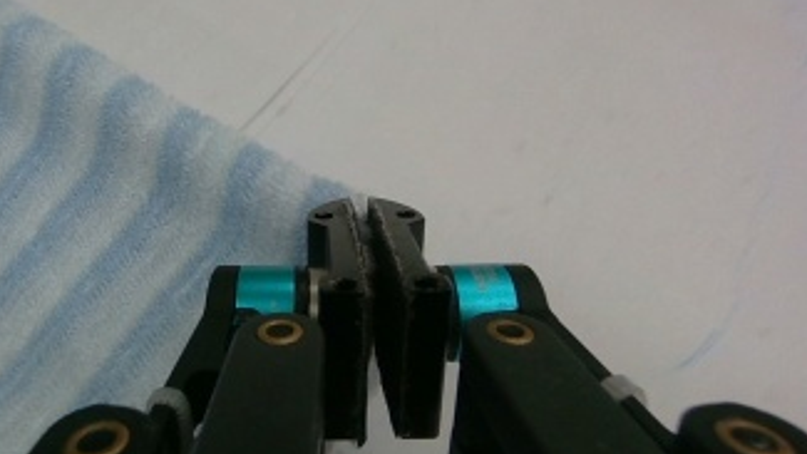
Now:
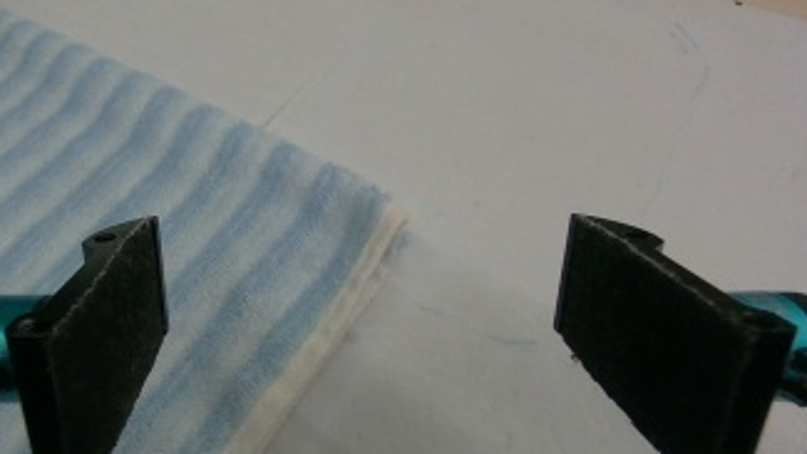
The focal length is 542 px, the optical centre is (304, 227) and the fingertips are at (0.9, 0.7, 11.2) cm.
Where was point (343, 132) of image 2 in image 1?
[375, 106]
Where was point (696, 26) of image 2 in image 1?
out of view
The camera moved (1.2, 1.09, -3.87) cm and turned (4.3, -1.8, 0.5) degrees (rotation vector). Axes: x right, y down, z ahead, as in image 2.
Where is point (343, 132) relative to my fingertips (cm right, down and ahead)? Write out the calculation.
In image 1: (375, 106)
Lens distortion: small
Corrected for the turn = (375, 106) rotated by (-4.3, 1.8, -0.5) degrees = (390, 147)
Shift in x = 390 - 343 = 47 px
Pixels from centre = 390 - 304 = 86 px
Depth = (focal length * move right - pixels from centre * move ahead) / shift = (542 * 1.2 - 86 * (-3.87)) / 47 = (650.4 - (-332.82)) / 47 = 983.22 / 47 = 20.9 cm
Right of the camera = (x - centre x) * depth / focal length = (343 - 304) * 20.9 / 542 = 1.5 cm
Down from the camera = (y - centre y) * depth / focal length = (132 - 227) * 20.9 / 542 = -3.7 cm
Offset = (right, down, depth) - fingertips = (1.5, -3.7, 20.9) - (0.9, 0.7, 11.2) = (0.6, -4.4, 9.7) cm
Would closing now pinch that exact spot? no
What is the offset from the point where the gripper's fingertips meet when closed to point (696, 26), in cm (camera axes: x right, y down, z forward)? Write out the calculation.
In image 1: out of view, so can't triangulate
Depth: about 22.6 cm
Right of the camera: about 16.5 cm
Down from the camera: about -8.5 cm
Offset = (right, down, depth) - fingertips = (16.5, -8.5, 22.6) - (0.9, 0.7, 11.2) = (15.6, -9.2, 11.4) cm
Would closing now pinch that exact spot? no
